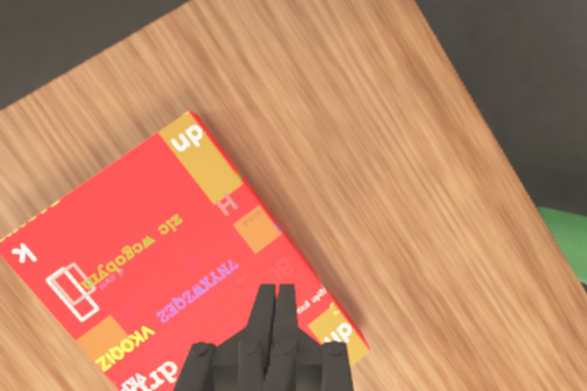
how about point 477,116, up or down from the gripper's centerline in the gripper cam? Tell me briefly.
Up in the wrist-cam view.
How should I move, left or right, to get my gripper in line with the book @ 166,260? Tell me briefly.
Going by the photo, left.
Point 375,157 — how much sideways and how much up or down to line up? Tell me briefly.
Jog 6.8 centimetres right and 0.3 centimetres up.
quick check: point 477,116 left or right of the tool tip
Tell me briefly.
For point 477,116, it's right.
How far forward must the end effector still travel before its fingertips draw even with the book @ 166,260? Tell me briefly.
It's 9.1 centimetres.
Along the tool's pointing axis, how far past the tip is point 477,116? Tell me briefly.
About 17.7 centimetres.
